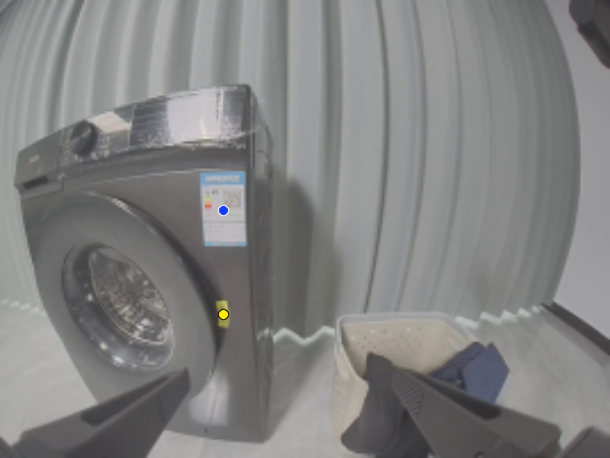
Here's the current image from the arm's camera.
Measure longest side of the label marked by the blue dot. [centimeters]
10.9
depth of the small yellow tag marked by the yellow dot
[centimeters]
36.3
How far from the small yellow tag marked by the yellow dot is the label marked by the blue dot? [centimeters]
17.6
